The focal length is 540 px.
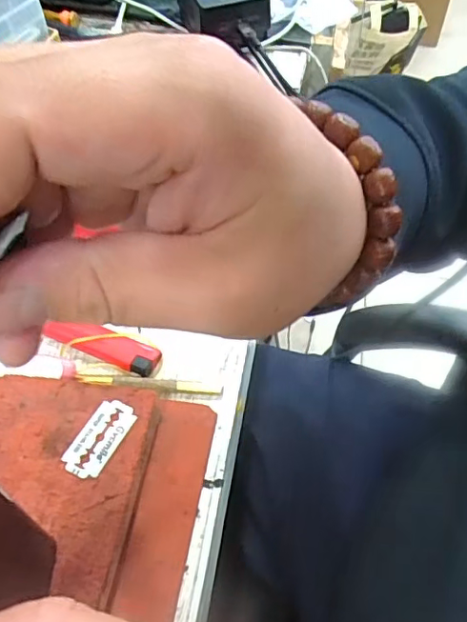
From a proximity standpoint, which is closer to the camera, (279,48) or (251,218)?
(251,218)

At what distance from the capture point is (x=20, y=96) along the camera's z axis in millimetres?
102

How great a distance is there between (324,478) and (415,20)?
166.4 centimetres

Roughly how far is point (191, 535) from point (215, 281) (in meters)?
0.21

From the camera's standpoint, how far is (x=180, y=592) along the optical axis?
0.29 m

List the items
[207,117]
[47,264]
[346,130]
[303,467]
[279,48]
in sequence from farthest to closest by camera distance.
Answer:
[279,48] → [303,467] → [346,130] → [47,264] → [207,117]

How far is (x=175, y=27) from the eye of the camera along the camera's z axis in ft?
1.92

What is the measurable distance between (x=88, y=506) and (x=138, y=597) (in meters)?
0.05

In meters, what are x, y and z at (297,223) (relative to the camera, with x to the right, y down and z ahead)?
(0.017, -0.022, 0.136)

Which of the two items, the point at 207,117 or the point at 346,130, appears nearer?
the point at 207,117

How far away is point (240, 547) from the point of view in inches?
21.01

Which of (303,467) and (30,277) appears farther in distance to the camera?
(303,467)

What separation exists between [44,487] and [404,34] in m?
1.74

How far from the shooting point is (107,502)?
11.09 inches

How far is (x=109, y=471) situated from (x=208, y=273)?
0.608ft

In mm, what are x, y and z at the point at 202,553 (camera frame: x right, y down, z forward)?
(-15, 130, 298)

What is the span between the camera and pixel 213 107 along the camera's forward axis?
0.376 ft

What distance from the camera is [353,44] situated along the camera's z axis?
5.196 ft

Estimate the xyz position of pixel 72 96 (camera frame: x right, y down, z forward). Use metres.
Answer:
(-0.030, -0.040, 0.104)

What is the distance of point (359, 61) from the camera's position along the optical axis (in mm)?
1666

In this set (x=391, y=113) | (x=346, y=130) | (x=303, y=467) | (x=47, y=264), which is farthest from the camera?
(x=303, y=467)

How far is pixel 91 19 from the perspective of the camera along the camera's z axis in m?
0.60

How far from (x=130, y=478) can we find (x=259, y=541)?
0.833ft
